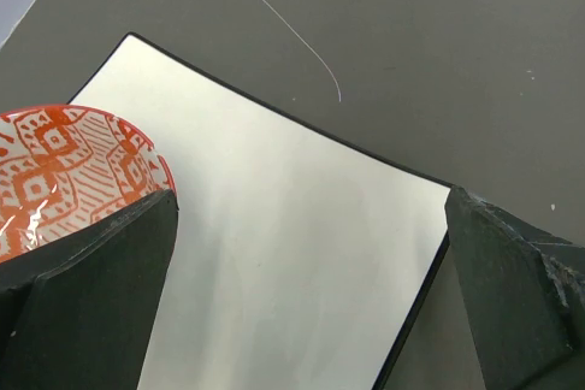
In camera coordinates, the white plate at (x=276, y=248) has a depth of 21.9cm.
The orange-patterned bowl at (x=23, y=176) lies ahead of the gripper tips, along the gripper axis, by 4.3cm.
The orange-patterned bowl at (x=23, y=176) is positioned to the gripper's left.
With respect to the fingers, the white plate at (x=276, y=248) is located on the left.
